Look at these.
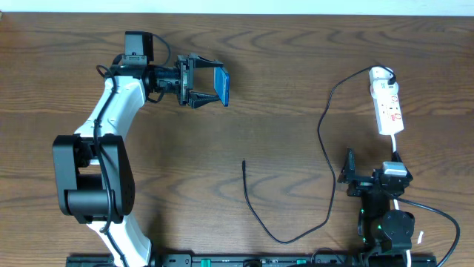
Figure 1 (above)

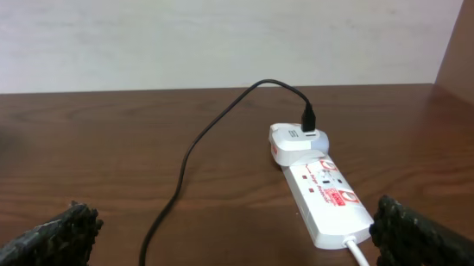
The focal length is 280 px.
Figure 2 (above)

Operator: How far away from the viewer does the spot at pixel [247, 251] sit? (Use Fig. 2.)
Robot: 278mm.
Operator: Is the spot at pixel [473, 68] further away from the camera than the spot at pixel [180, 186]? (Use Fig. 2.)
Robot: Yes.
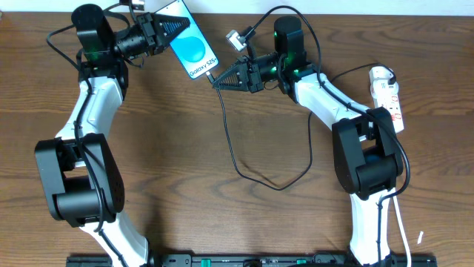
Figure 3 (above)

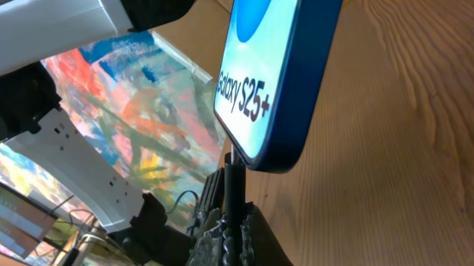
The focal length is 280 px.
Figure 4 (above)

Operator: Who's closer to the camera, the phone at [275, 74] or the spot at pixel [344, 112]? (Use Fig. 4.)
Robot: The phone at [275, 74].
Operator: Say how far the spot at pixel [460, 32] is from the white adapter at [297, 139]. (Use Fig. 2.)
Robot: 522mm.
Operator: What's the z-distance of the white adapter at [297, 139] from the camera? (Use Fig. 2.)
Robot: 350mm.
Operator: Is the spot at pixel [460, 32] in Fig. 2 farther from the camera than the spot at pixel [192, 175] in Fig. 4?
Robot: No.
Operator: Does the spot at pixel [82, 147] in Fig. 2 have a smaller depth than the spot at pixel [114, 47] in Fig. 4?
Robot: Yes.
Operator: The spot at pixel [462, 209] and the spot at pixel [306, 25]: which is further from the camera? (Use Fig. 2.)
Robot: The spot at pixel [306, 25].
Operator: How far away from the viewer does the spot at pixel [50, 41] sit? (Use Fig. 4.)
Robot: 243mm.
